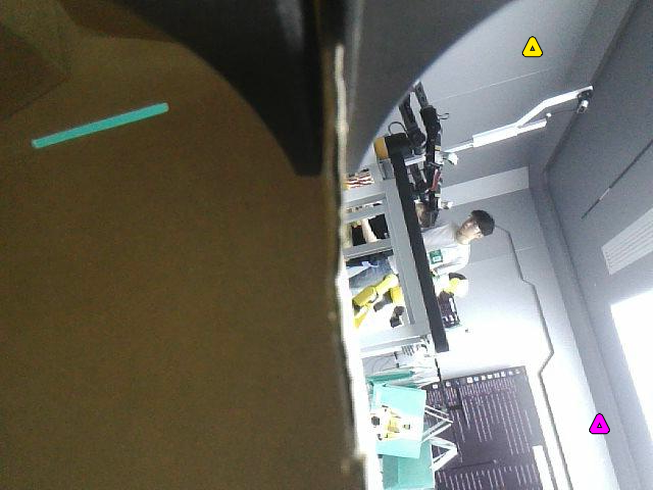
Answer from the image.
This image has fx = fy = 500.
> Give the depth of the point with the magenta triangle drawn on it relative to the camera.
~480 cm.
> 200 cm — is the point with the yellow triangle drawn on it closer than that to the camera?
No.
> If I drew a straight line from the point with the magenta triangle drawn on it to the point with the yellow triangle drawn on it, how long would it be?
~343 cm.
